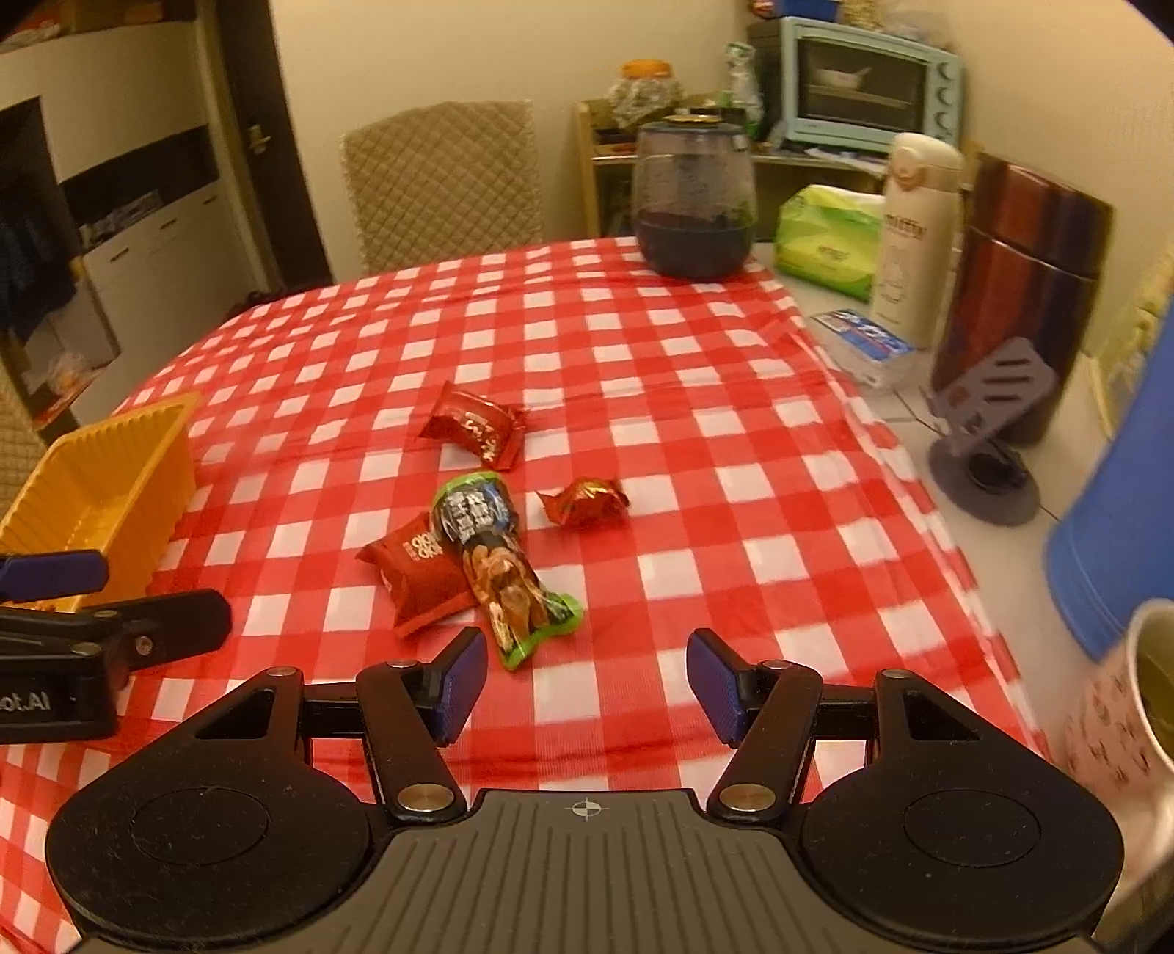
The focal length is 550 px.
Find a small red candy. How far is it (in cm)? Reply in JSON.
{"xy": [583, 504], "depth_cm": 28.3}
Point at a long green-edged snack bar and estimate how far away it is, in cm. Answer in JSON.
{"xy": [500, 562], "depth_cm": 24.4}
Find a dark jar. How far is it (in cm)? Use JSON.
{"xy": [695, 205], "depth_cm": 45.0}
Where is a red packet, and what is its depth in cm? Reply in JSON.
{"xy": [417, 569], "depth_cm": 25.3}
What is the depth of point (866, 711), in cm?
7.8
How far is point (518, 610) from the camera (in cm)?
23.5
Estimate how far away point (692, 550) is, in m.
0.273
